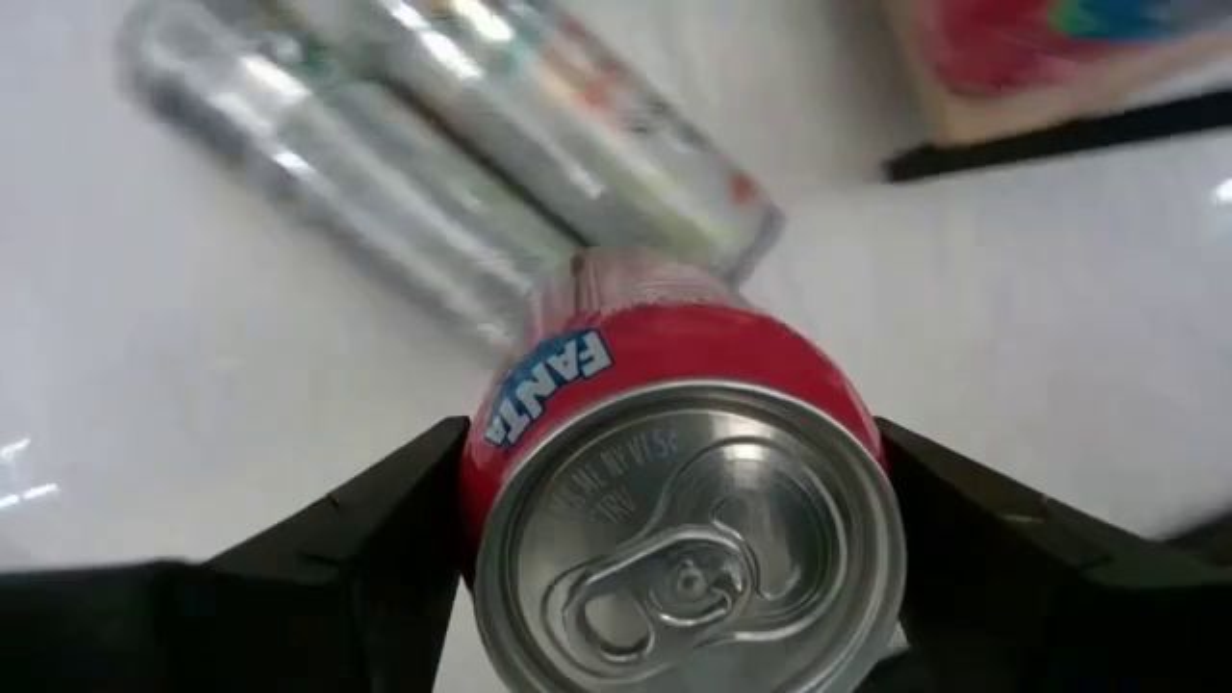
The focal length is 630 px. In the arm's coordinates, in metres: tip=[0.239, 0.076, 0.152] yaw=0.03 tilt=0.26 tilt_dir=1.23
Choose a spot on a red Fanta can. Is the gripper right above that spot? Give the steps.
Red Fanta can: at (686, 489)
Spot straight below the gripper: (675, 453)
Offset right in the picture ~ -0.005 m
Offset up in the picture ~ 0.005 m (as if seen from straight overhead; perspective puts the point's pixel below the landing spot)
Picture right, in the arm's axes = (cos(yaw), sin(yaw)) = (cos(0.03), sin(0.03)) = (1.000, 0.030)
Picture up, in the arm's axes = (-sin(yaw), cos(yaw)) = (-0.030, 1.000)
Move = offset right * picture right + offset up * picture up = -0.005 * (1.000, 0.030) + 0.005 * (-0.030, 1.000) = (-0.005, 0.005) m
New position = tip + move = (0.239, 0.076) + (-0.005, 0.005) = (0.234, 0.081) m
Distance to move = sqrt((-0.005)**2 + 0.005**2) = 0.007 m
Lined up (within 0.02 m)? 0.007 < 0.02, so yes
